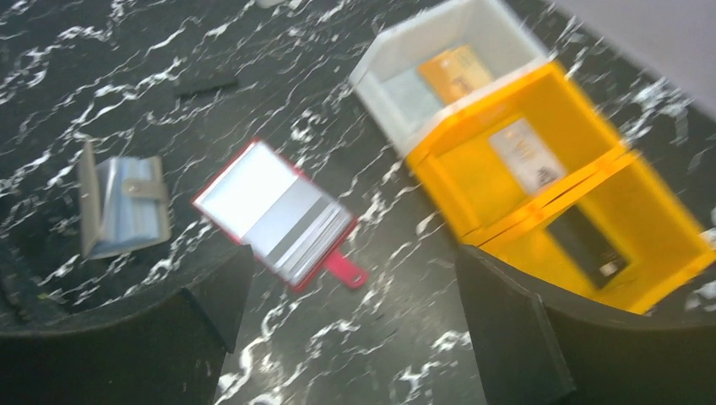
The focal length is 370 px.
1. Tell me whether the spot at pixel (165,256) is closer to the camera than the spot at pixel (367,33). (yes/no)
Yes.
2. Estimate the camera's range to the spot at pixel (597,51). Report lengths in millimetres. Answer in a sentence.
The camera is separated from the spot at pixel (597,51) by 482 mm.
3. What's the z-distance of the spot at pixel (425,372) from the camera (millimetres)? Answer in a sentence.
The distance from the camera to the spot at pixel (425,372) comes out to 368 mm.
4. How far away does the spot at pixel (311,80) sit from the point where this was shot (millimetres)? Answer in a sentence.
Measured from the camera, the spot at pixel (311,80) is 463 mm away.
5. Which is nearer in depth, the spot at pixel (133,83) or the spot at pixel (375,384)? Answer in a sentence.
Between the spot at pixel (375,384) and the spot at pixel (133,83), the nearer to the camera turns out to be the spot at pixel (375,384).
